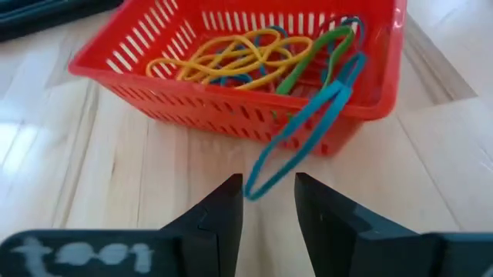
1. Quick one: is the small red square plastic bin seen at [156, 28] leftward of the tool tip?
Yes.
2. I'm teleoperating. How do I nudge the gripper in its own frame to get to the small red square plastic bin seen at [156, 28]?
Left by 2.9 inches, up by 2.8 inches, forward by 3.7 inches.
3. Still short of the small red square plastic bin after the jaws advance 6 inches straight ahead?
No.
